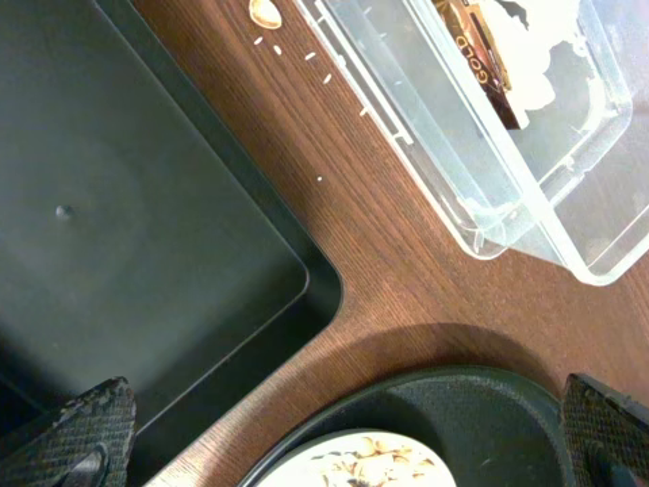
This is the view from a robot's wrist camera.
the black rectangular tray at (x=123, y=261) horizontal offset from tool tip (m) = left: 0.129
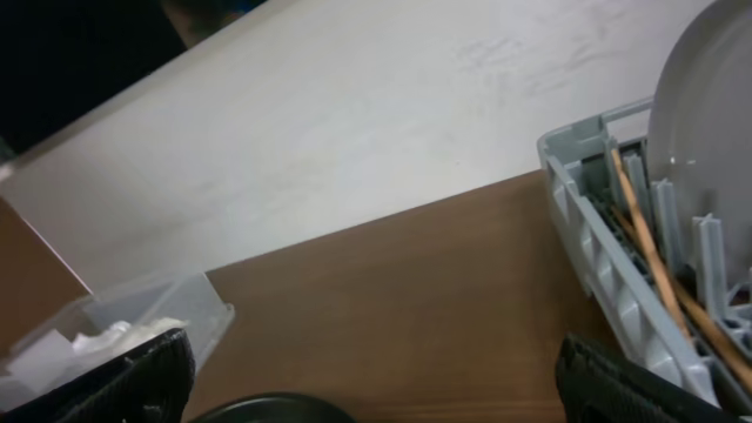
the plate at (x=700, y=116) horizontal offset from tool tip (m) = right: 0.249
